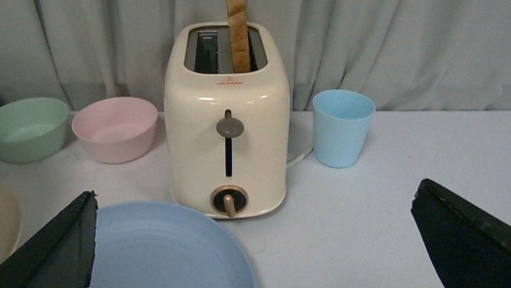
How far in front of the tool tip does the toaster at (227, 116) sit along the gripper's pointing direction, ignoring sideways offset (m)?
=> Around 0.228 meters forward.
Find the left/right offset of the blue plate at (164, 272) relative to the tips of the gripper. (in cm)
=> Roughly 5.1 centimeters left for the blue plate at (164, 272).
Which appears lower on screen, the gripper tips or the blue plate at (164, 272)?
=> The blue plate at (164, 272) is lower in the photo.
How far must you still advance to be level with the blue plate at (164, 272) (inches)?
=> Around 6.6 inches forward.
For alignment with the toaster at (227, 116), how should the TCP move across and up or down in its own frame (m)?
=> The sideways and vertical offset from the gripper's axis to the toaster at (227, 116) is 0.009 meters right and 0.117 meters down.
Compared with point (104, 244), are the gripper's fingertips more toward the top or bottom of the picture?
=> The gripper's fingertips are closer to the top edge than point (104, 244).
